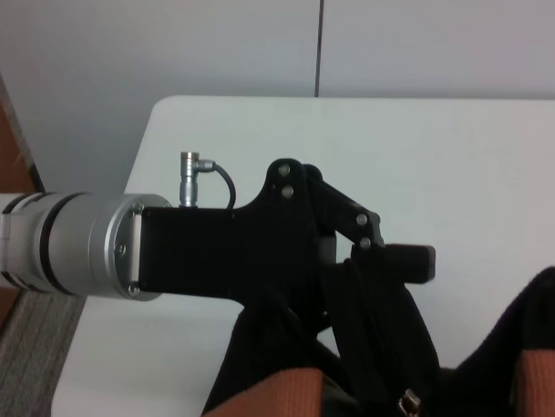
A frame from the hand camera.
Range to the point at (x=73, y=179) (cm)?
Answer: 81.9 centimetres
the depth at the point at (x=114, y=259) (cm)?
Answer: 23.7 centimetres
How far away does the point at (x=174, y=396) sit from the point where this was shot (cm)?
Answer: 37.7 centimetres
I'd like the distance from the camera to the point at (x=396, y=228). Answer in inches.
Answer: 19.3 inches
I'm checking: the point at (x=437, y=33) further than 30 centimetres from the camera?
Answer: yep
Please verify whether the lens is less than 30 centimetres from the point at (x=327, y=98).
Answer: nope
